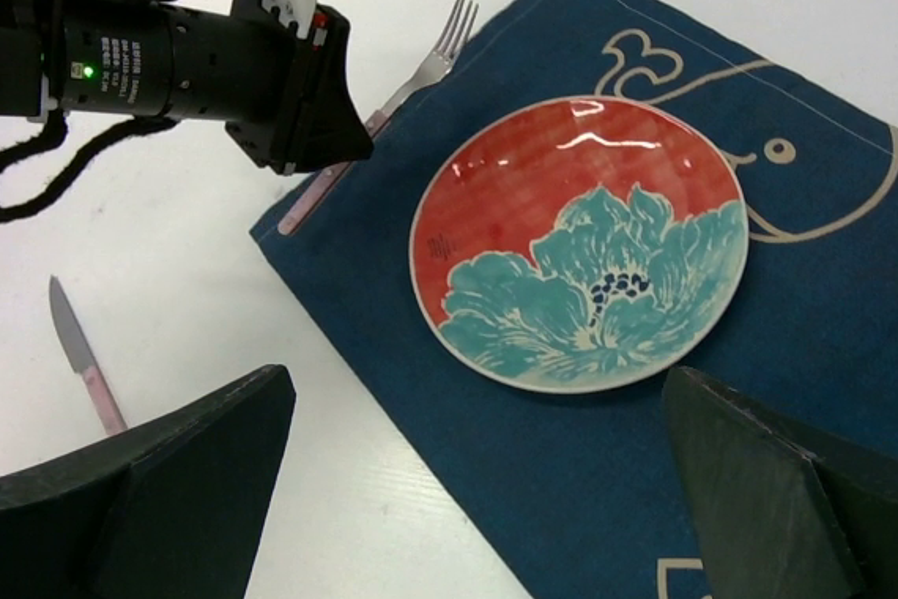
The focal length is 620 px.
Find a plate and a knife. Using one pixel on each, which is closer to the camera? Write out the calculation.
Plate: at (578, 245), depth ≈ 41.1 cm
Knife: at (63, 317), depth ≈ 52.2 cm
Depths: 41.1 < 52.2
Closer to the camera: plate
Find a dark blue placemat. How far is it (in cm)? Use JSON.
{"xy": [845, 333], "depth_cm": 35.1}
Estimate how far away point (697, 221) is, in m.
0.39
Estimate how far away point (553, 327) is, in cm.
38.9
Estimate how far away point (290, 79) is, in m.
0.34
